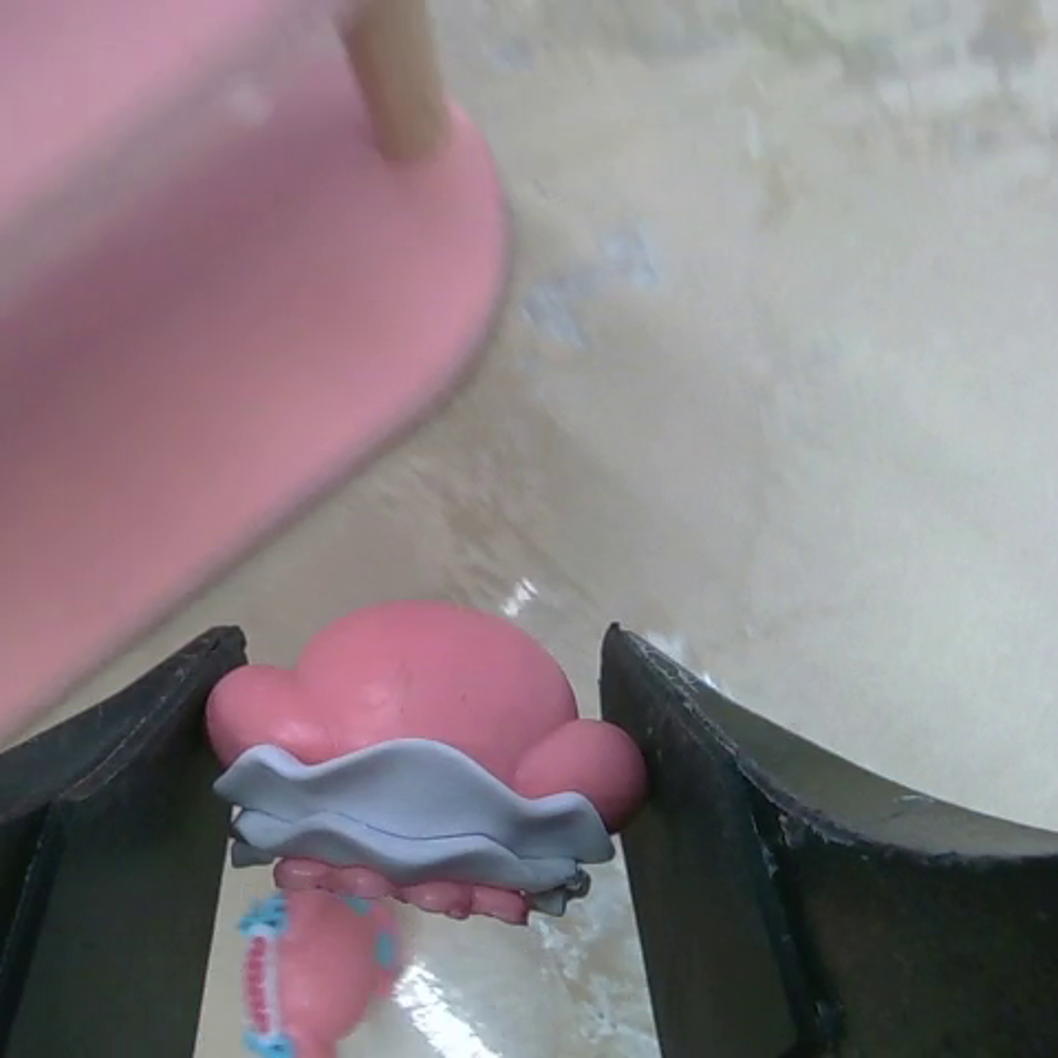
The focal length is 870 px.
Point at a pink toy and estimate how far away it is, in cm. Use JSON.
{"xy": [419, 765], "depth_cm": 10.2}
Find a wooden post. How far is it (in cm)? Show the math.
Pixel: (389, 38)
Endpoints: (362, 88), (439, 71)
Size in the image = √((439 - 362)² + (88 - 71)²) = 79 px
True size ≈ 2.7 cm
Distance = focal length · true size / size in the image = 870 · 2.7 / 79 = 29.7 cm
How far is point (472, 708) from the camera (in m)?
0.111
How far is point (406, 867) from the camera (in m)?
0.104
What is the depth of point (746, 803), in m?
0.082
